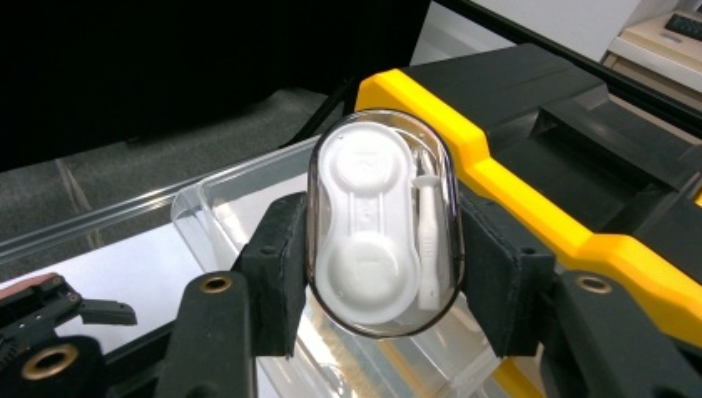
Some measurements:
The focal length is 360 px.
Which object, pixel <595, 196> or pixel <77, 266>, has more distance to the camera?
Answer:
Pixel <77, 266> is deeper.
Distance of pixel <127, 124> from the lens? Report lengths in mm.
Answer:
About 1253 millimetres from the camera.
Does pixel <62, 239> lie beyond 600 millimetres of the camera? True or false?
Answer:
true
the camera and pixel <428, 96> less than 380 millimetres apart? True or false?
Answer:
true
Check whether pixel <17, 219> lies at a greater depth than pixel <443, 199>. True or false?
Answer:
true
